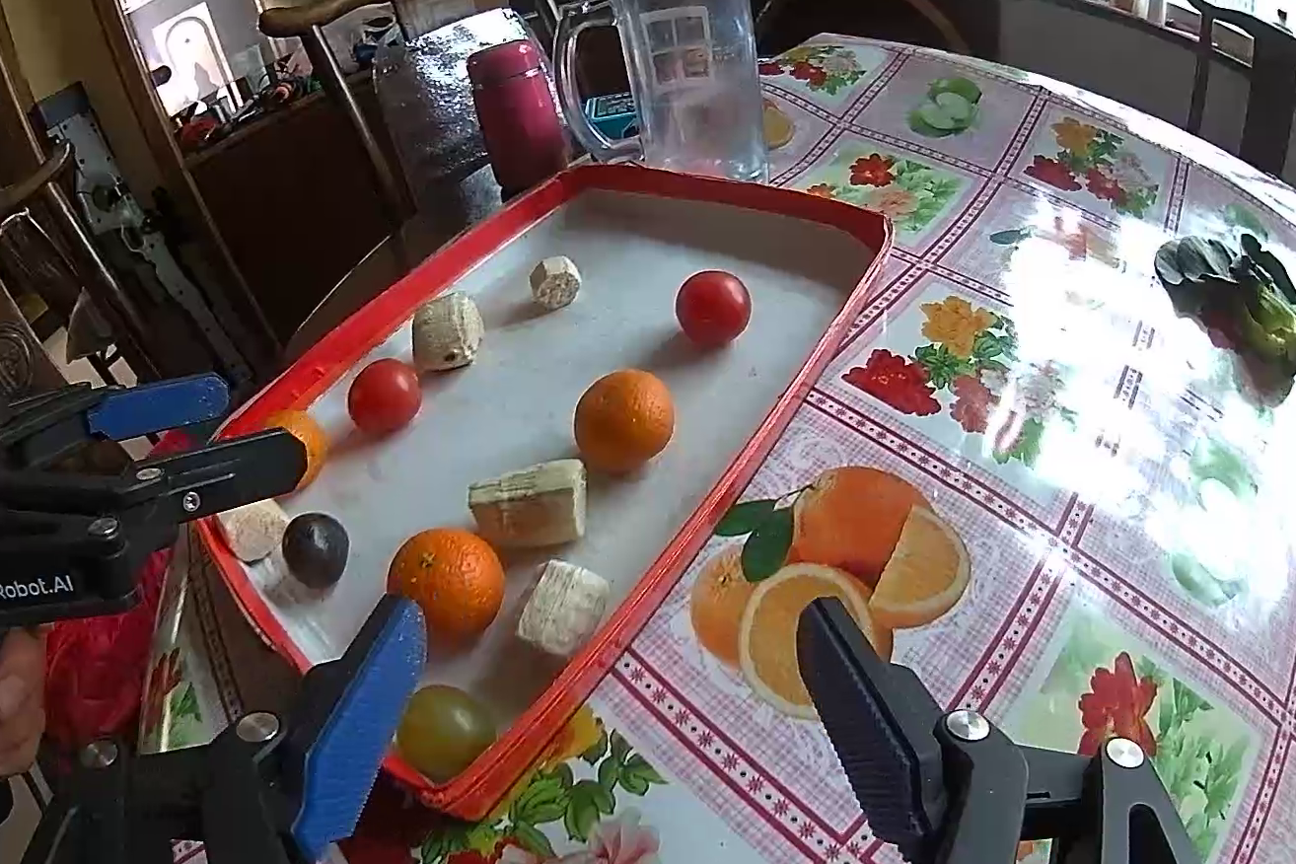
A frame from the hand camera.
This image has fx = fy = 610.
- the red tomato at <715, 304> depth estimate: 24.1 centimeters
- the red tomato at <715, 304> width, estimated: 3.1 centimeters
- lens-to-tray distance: 33.6 centimeters
